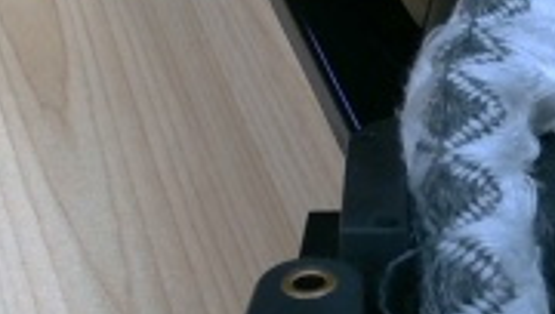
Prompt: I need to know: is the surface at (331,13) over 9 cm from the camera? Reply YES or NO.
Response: YES.

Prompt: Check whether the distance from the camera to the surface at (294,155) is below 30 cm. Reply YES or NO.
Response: YES.

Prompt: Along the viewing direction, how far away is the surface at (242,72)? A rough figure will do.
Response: It's about 17 cm away.

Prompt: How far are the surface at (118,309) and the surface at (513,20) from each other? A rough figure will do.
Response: About 10 cm, straight-line.

